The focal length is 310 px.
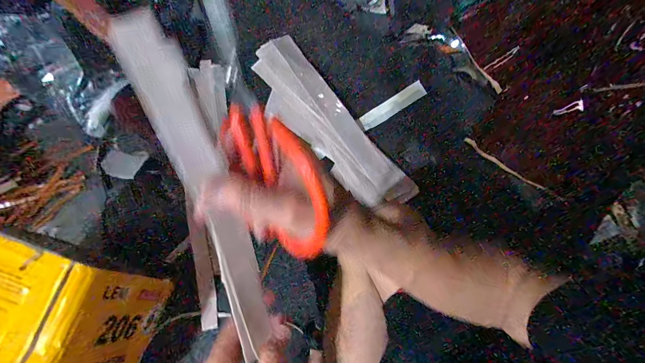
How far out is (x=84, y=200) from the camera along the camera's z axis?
2.197 feet

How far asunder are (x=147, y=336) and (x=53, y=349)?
0.761 ft

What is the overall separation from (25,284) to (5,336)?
5.4 cm

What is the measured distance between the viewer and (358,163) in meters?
0.649

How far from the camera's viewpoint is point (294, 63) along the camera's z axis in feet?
2.448

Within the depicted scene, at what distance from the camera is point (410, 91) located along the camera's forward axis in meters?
0.738

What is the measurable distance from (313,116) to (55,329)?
0.538m

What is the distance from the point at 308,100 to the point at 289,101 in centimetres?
4.4

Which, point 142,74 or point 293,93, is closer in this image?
point 142,74

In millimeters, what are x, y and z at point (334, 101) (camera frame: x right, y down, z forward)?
(26, -179, 702)

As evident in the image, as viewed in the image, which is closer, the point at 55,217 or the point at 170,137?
the point at 170,137

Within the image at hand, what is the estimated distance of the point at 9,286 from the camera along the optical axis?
13.31 inches

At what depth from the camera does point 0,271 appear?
341 mm

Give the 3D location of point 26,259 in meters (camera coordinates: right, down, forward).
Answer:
(-0.326, 0.085, 0.344)

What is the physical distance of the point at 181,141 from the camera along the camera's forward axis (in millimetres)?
213

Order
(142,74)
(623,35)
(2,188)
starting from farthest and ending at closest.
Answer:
(2,188) > (623,35) > (142,74)

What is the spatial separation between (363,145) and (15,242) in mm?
554

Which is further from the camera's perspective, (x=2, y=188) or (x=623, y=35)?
(x=2, y=188)

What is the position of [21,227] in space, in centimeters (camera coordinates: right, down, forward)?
(-58.1, 9.0, 60.3)

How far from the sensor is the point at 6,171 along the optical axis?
64.3cm

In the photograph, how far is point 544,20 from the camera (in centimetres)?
42.4

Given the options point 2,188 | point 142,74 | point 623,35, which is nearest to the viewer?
point 142,74

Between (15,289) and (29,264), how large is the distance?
29 mm
